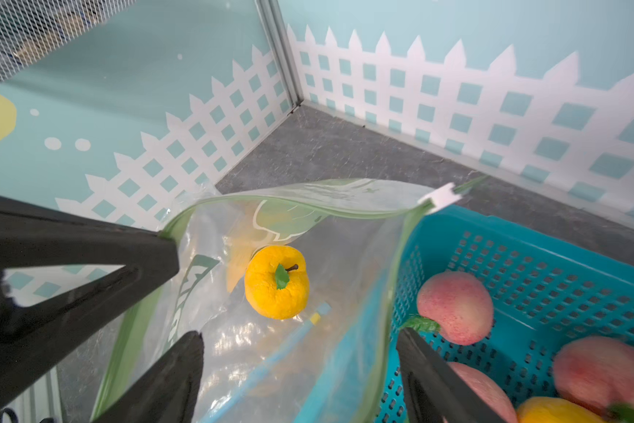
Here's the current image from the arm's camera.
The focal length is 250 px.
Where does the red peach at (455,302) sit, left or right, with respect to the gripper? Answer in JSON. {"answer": "right"}
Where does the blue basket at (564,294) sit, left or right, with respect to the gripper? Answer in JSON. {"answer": "right"}
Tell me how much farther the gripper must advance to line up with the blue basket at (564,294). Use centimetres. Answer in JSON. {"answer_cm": 11.6}
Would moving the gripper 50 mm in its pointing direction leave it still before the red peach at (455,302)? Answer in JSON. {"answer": true}
